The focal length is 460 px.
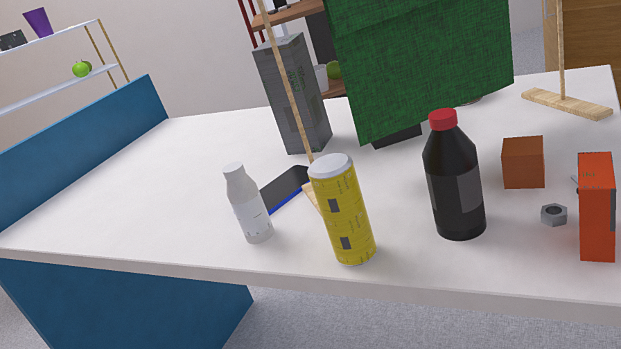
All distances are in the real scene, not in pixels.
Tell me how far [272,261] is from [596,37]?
6.962 ft

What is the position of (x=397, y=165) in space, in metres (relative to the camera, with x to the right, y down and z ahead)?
(0.141, -0.014, 0.747)

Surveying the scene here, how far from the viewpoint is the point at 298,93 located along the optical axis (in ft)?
2.705

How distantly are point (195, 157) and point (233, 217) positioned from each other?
1.109 ft

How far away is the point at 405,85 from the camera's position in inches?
26.35

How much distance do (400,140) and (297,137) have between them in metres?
0.193

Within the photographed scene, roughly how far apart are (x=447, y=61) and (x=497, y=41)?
0.085 m

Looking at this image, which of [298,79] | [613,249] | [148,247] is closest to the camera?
[613,249]

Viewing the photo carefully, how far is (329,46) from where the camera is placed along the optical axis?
9.399 feet

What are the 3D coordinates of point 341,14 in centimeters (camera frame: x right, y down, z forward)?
(3.9, -20.3, 58.6)

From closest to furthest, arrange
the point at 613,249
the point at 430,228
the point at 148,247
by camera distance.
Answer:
the point at 613,249 < the point at 430,228 < the point at 148,247

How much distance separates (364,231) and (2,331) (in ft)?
7.246

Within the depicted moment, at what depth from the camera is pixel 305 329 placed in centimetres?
156.0

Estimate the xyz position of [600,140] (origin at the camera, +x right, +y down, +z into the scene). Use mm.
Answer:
(406, -48, 645)

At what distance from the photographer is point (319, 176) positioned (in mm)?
505

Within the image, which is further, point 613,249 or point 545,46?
point 545,46

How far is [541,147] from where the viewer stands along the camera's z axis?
0.579 m

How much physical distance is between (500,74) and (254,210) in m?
0.430

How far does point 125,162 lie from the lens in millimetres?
1157

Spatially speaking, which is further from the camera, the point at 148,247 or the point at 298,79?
the point at 298,79

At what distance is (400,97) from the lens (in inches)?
26.59

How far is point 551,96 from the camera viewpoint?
77.6 centimetres
